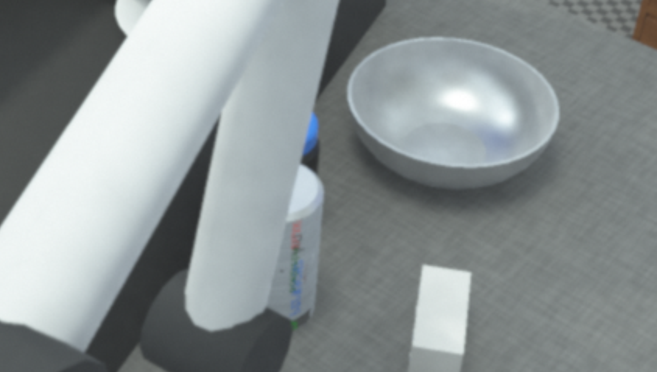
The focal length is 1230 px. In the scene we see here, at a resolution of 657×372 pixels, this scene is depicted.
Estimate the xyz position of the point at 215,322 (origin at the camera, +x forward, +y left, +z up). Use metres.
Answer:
(0.661, 0.060, -0.073)

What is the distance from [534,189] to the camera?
3.472ft

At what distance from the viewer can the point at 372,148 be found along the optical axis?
1017 millimetres

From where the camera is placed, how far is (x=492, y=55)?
1109 mm

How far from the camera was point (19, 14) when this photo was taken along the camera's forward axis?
120.2cm

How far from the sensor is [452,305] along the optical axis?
2.955ft

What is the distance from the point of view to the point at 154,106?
431mm

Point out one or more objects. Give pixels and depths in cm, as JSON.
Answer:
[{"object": "bowl", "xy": [452, 111], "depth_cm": 112.1}, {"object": "block", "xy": [439, 327], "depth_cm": 88.4}]

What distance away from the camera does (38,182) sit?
413mm

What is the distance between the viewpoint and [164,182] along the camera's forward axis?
42.9 cm
